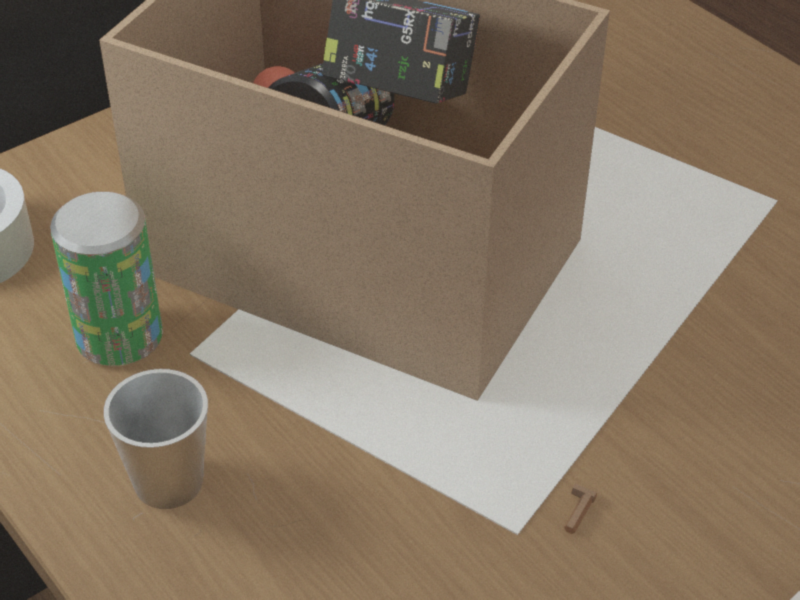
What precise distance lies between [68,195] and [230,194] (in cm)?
24.3

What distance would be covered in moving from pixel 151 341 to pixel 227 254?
0.09m

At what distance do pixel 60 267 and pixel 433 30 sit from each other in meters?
0.31

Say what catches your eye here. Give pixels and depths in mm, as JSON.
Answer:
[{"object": "can", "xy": [108, 278], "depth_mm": 1002}, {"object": "cup", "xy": [158, 420], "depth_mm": 983}]

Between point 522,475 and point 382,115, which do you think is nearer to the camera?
point 522,475

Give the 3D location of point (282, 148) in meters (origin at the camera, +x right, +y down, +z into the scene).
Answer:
(-0.080, -0.103, 0.970)

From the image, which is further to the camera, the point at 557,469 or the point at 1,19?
the point at 1,19

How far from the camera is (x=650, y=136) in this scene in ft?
4.18

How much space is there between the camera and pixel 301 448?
3.327 feet

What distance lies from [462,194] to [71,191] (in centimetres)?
43.7

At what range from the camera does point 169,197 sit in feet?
3.49

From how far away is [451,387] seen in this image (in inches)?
41.29

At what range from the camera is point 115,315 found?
102.8cm

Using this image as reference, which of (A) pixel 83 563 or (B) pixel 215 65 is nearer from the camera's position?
(A) pixel 83 563

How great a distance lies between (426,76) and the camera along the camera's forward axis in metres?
1.00

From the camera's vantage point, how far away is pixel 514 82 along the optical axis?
3.584ft

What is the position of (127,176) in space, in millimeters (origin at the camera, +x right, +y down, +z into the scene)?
(-205, -93, 1070)

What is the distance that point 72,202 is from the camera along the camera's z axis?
101.7cm
